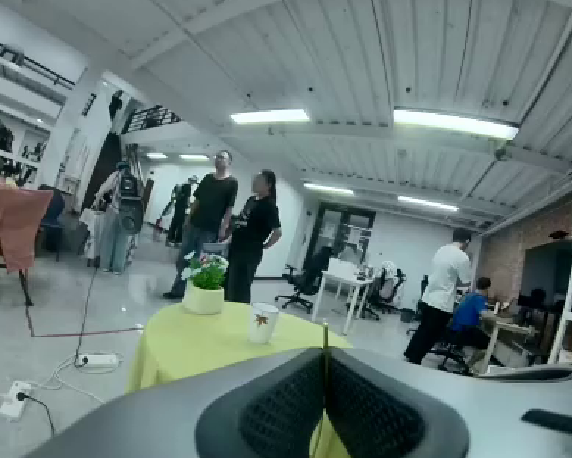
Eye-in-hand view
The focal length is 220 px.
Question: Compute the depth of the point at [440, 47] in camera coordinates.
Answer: 1.41 m

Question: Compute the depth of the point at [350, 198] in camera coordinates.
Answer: 5.27 m

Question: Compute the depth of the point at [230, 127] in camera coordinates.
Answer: 4.35 m

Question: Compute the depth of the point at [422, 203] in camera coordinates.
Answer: 4.48 m

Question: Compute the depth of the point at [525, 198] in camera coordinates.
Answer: 2.83 m

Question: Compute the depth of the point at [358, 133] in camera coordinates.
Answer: 3.09 m

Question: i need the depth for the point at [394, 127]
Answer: 2.82 m

